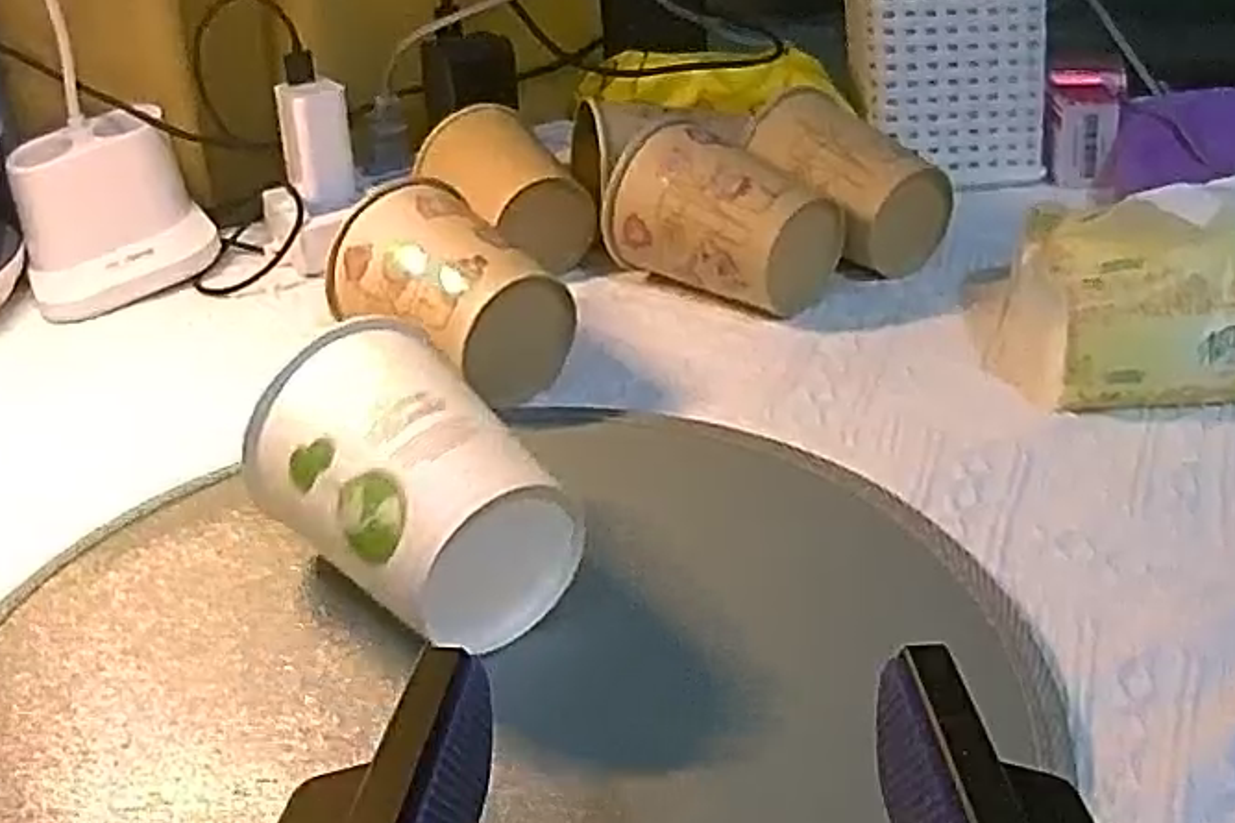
- length (the cup at [394, 472]): 10 cm
- further back: the desk lamp or the cup at [394, 472]: The desk lamp
- the cup at [394, 472]_width: 6 cm
